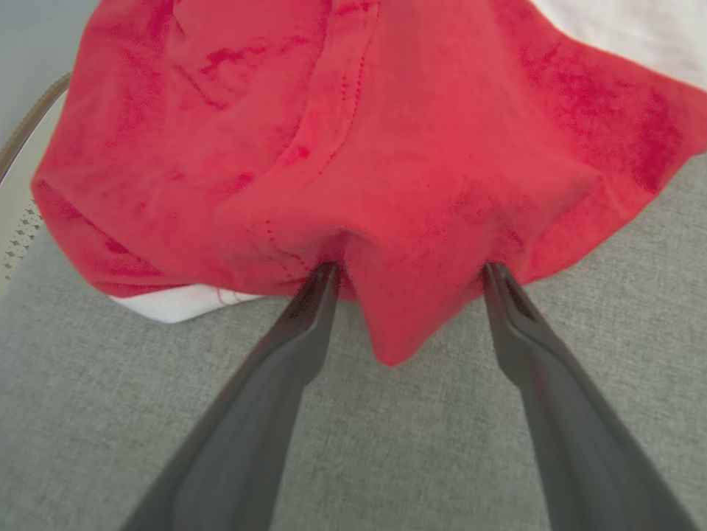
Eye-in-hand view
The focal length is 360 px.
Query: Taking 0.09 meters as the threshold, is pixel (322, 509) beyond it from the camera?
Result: yes
